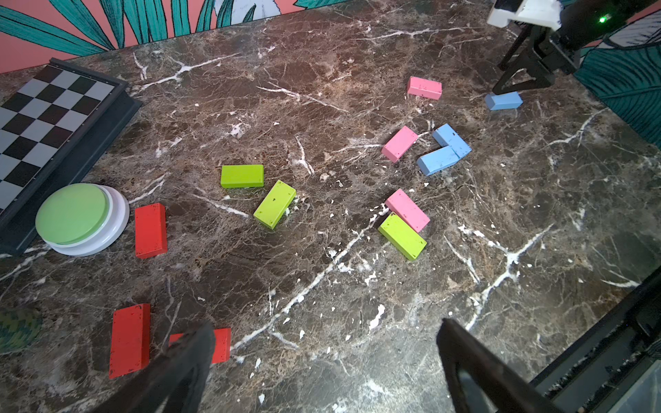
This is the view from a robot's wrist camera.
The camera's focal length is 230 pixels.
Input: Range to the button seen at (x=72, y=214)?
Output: 0.269 m
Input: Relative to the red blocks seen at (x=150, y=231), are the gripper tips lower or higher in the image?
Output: Lower
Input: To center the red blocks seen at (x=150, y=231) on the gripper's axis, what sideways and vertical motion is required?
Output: Left by 0.218 m, down by 0.075 m
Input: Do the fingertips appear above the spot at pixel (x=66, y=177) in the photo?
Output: No
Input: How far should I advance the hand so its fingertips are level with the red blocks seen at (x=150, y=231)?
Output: 0.180 m
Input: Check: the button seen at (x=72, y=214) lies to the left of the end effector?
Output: Yes
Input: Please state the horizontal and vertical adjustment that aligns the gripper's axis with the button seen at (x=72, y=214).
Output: Left by 0.295 m, down by 0.048 m
